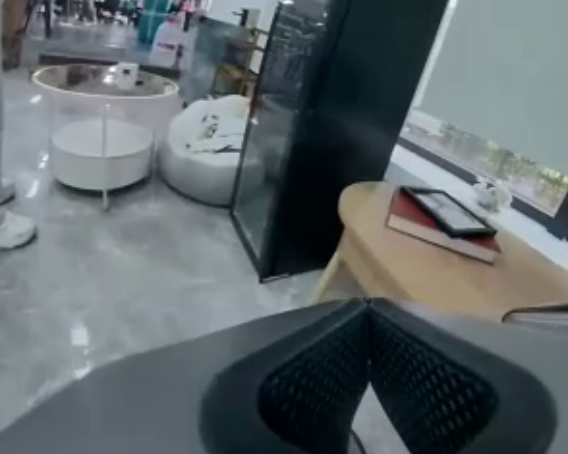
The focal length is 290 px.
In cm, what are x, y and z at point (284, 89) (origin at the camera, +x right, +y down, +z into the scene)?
(-1.1, -38.2, 77.5)

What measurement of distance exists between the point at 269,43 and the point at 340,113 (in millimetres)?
389

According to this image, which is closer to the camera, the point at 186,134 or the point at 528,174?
the point at 528,174

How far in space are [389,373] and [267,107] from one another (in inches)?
35.26

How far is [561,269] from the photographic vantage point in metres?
0.51

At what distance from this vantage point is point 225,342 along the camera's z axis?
0.09 m

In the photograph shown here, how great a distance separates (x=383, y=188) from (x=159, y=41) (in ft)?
10.59

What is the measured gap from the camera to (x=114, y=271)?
3.035 ft

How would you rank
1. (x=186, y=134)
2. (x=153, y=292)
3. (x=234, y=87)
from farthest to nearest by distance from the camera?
(x=234, y=87) → (x=186, y=134) → (x=153, y=292)

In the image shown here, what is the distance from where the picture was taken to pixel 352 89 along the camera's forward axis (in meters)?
0.70

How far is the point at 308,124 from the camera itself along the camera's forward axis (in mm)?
719

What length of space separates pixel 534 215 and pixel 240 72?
2246 millimetres

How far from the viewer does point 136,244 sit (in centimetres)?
103.9

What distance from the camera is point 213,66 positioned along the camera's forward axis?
226.1cm

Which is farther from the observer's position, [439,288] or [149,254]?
[149,254]

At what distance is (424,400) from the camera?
0.08 m

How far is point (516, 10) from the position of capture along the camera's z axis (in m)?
0.70

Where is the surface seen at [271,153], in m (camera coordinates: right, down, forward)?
(-0.042, -0.216, 0.868)

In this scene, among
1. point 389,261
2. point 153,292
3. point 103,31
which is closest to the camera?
point 389,261

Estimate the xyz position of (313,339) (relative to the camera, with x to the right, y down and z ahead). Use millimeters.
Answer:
(8, 34, 88)

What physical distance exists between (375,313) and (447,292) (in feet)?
1.32

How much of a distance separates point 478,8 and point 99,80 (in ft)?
5.22

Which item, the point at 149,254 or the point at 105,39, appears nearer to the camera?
the point at 149,254
